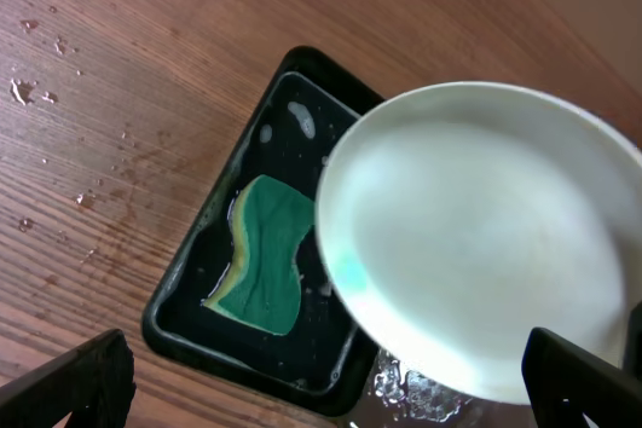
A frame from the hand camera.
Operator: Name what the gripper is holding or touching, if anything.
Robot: A white plate
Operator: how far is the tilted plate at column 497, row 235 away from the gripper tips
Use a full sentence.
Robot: From the end effector fingertips to the tilted plate at column 497, row 235 it is 14.9cm.
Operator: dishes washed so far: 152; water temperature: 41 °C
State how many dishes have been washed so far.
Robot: 152 dishes
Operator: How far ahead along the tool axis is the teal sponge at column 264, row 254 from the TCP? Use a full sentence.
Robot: The approach depth from the fingertips to the teal sponge at column 264, row 254 is about 19.9cm.
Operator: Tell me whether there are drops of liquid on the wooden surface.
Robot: Yes, there are drops on it.
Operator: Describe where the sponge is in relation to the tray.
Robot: The sponge is lying in the black tray.
